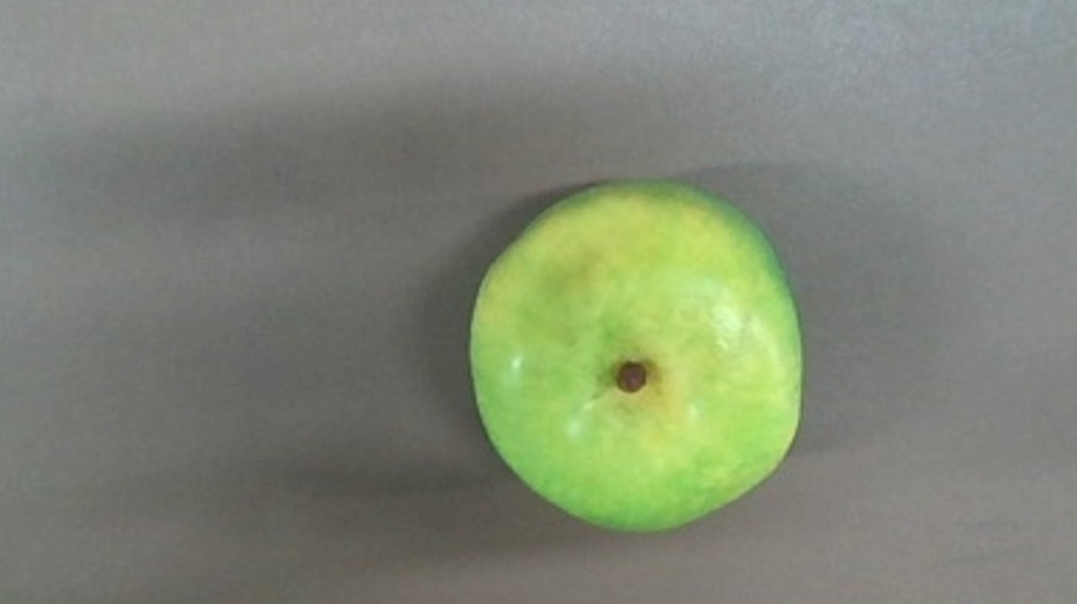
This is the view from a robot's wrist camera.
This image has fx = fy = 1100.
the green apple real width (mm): 73
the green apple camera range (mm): 235
